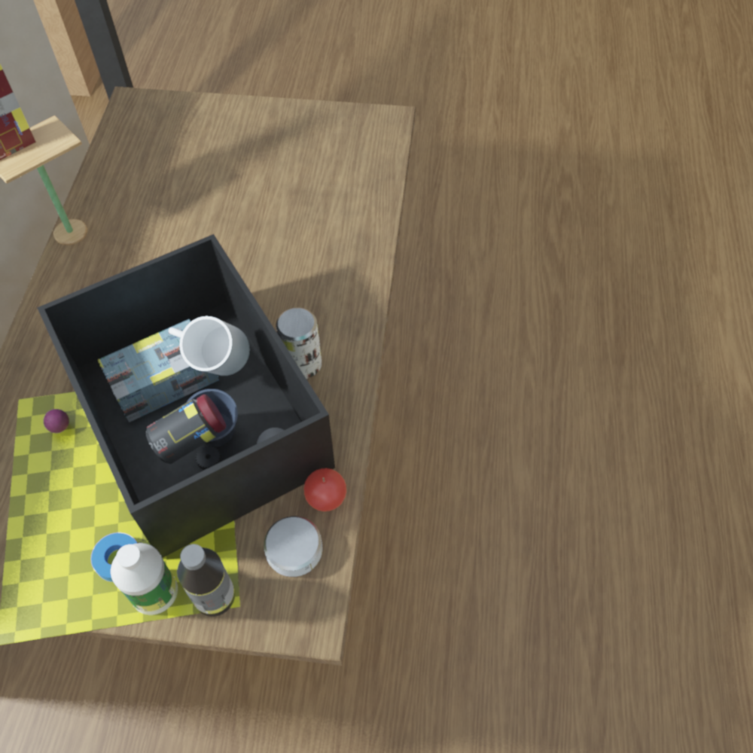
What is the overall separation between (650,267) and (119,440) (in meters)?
1.58

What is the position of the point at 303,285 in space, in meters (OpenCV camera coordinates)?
(-0.134, -0.167, 1.530)

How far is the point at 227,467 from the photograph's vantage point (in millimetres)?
1147

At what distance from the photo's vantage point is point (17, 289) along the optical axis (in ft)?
5.70

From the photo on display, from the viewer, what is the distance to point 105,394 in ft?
4.60

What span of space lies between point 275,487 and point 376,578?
0.66 m

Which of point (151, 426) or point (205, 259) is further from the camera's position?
point (205, 259)

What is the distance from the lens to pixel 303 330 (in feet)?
4.35

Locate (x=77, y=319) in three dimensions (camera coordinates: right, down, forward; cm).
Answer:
(-48.3, -9.2, 134.5)

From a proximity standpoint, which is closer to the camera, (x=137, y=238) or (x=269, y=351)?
(x=269, y=351)

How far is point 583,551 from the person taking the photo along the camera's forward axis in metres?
1.87

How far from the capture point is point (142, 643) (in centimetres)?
177.5

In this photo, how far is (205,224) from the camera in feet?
5.30

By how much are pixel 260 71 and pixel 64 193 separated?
3.703 feet

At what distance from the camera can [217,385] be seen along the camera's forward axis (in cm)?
140.8

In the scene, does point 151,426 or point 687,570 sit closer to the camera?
point 151,426

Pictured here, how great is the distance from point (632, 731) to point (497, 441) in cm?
69.6

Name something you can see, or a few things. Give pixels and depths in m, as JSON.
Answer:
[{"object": "can", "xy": [293, 546], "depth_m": 1.220}]
